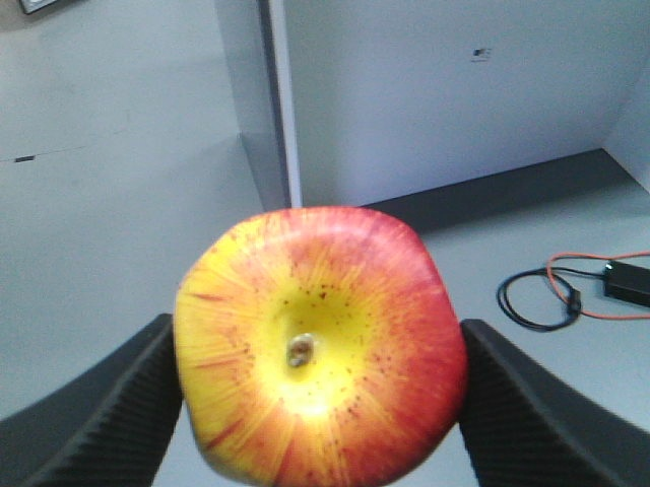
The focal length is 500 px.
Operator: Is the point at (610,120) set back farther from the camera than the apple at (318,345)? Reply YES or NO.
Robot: YES
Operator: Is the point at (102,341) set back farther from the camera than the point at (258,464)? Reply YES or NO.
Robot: YES
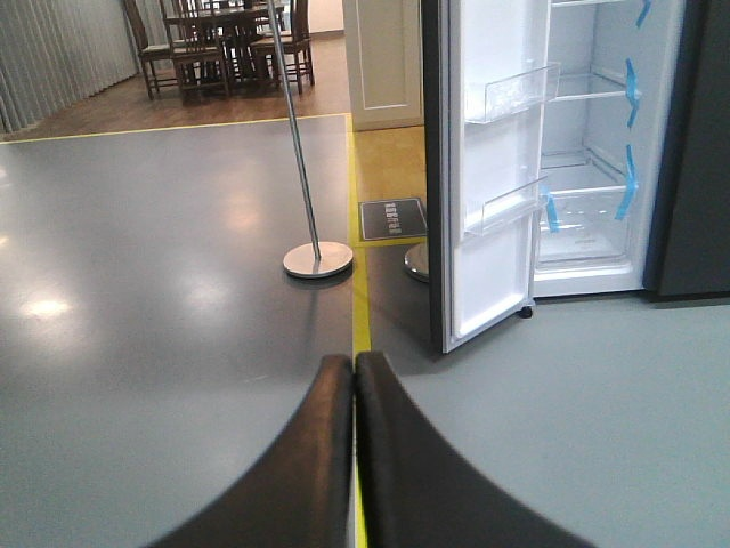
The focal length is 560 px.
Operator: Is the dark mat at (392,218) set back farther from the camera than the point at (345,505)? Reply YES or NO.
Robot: YES
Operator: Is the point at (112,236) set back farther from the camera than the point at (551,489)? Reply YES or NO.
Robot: YES
